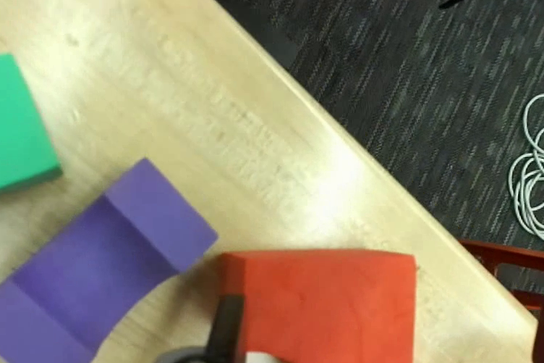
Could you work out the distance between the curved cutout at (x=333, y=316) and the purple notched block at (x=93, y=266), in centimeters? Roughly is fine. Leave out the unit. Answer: 9
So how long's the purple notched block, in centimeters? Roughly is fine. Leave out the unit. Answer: 8
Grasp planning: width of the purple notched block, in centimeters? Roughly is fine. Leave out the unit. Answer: 3
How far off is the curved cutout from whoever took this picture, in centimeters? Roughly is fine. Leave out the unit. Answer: 20
